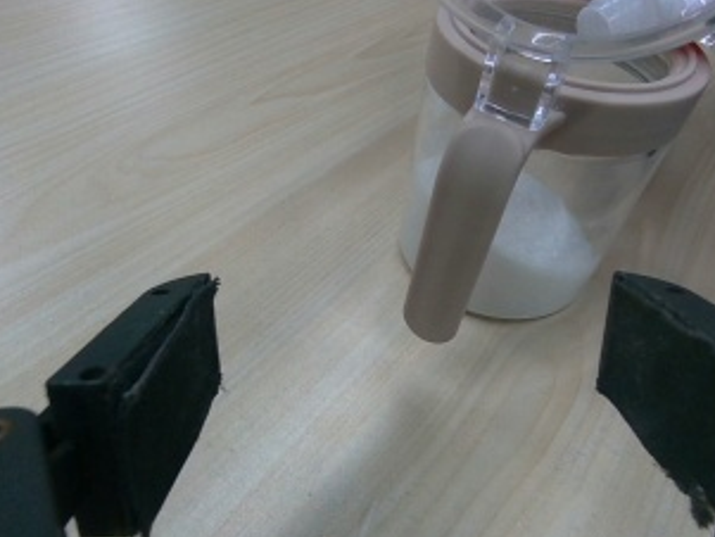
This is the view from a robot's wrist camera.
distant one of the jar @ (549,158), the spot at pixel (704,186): The spot at pixel (704,186)
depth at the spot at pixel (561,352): 18 cm
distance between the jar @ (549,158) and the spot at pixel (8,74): 29 cm
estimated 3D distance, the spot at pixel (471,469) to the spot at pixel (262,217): 13 cm
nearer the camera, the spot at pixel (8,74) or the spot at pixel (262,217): The spot at pixel (262,217)
